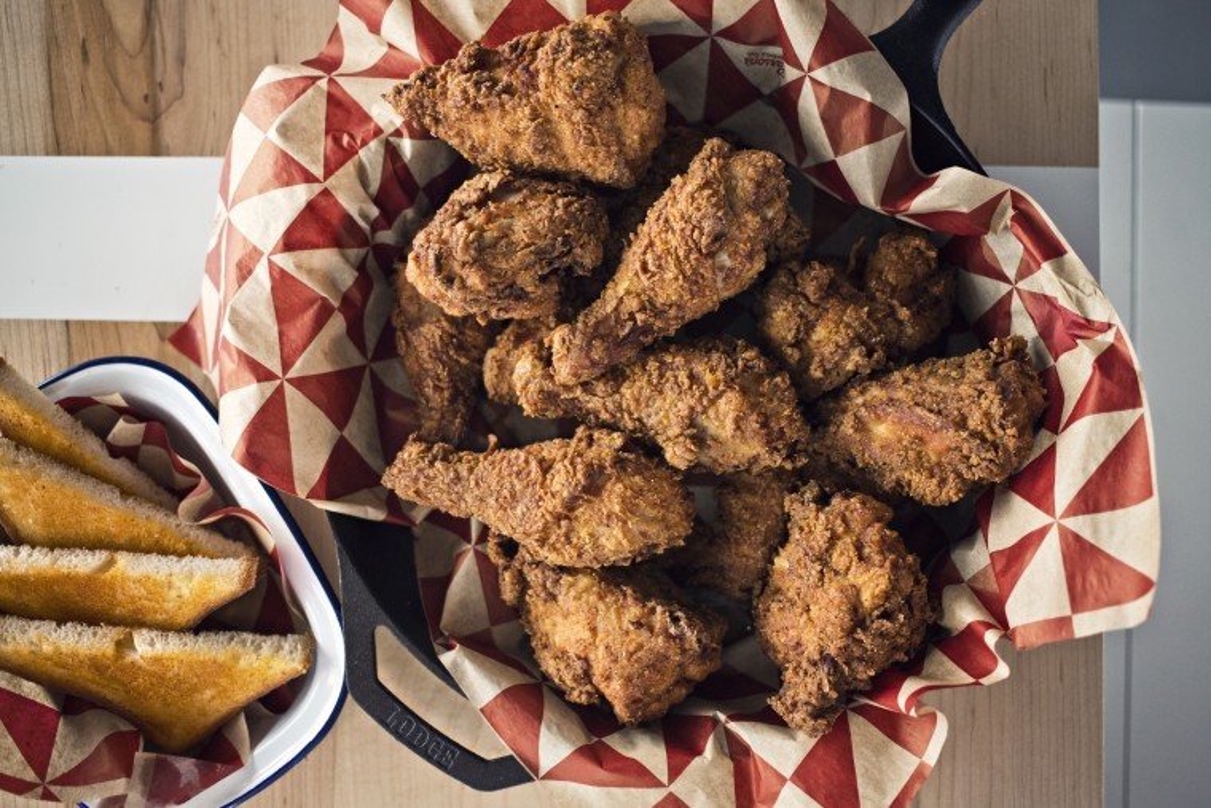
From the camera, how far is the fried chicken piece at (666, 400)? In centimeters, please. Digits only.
49.2

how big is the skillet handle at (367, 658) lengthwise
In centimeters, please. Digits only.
12.0

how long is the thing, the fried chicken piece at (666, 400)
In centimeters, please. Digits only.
12.5

